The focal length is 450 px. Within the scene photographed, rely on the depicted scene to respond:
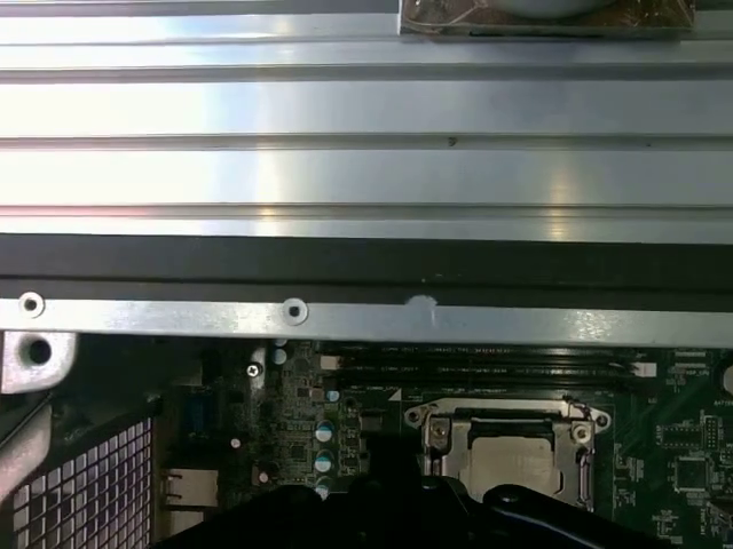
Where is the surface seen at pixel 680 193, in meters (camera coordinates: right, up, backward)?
(0.175, 0.048, -0.250)

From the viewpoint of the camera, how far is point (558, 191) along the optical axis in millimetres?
255

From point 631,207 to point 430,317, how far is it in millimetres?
223

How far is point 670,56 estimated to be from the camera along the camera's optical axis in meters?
0.253

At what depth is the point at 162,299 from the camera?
0.276ft

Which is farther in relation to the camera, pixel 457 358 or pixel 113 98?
pixel 113 98

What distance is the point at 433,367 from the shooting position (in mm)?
231

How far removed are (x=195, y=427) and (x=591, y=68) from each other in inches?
11.47

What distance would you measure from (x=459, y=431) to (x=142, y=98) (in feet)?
0.825

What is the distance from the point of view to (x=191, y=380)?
0.211 m

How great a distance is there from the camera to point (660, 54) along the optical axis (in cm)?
25.3

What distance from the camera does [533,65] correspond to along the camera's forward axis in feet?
0.841

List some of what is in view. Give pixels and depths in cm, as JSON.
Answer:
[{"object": "cpu", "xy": [521, 461], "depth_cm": 22.2}]

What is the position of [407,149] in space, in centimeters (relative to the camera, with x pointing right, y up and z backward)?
(2.3, 7.5, -26.0)

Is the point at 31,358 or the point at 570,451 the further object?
the point at 570,451

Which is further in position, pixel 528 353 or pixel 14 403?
pixel 528 353

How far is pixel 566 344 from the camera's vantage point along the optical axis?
3.23 inches

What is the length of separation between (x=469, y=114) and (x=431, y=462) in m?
0.191
